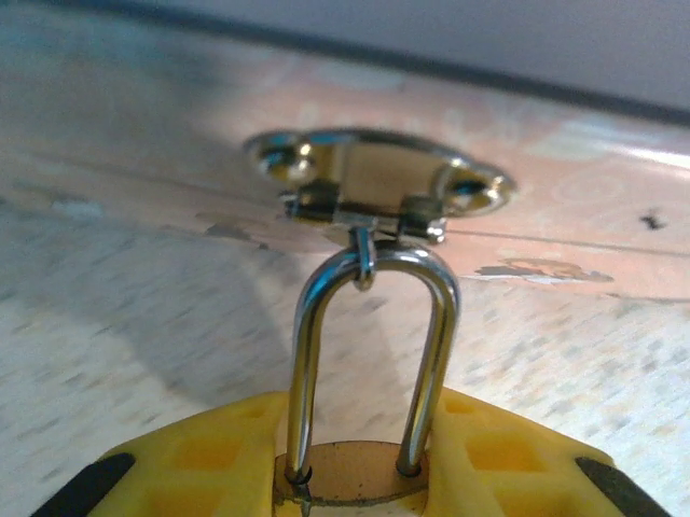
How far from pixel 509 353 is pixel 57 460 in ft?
0.376

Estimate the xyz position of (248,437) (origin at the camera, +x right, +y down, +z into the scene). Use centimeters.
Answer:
(-1.6, 3.0, 6.8)

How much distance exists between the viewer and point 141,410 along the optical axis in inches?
3.96

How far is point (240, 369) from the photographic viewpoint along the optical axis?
105 mm

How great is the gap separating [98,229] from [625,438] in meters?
0.150

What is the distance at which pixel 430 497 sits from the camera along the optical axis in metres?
0.068

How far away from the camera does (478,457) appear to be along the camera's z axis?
0.069 meters

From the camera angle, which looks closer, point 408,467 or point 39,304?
point 408,467

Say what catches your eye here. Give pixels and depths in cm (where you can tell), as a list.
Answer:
- brass padlock (336, 480): 7.7 cm
- shackle (433, 344)

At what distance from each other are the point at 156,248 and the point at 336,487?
7.1 centimetres

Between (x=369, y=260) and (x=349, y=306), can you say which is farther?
(x=349, y=306)

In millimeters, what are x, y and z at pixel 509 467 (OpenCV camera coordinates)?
(27, 35, 68)

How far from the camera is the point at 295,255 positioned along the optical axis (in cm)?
11.0

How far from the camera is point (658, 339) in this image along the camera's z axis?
11.8cm

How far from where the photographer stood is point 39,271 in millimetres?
103

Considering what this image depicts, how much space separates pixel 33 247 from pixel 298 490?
87 mm

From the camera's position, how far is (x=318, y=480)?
0.077m
